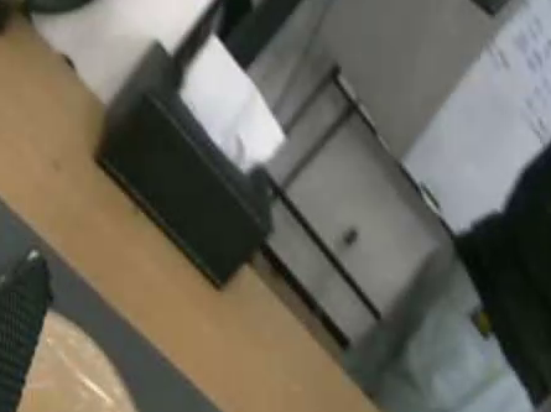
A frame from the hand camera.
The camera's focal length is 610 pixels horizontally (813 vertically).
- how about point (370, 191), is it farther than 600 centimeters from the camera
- Nope
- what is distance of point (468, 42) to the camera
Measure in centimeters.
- 161.1 centimeters
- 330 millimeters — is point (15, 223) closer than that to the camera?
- Nope
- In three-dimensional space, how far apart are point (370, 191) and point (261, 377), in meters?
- 2.390 meters
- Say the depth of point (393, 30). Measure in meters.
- 1.753 meters
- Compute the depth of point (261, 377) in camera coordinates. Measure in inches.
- 28.5 inches
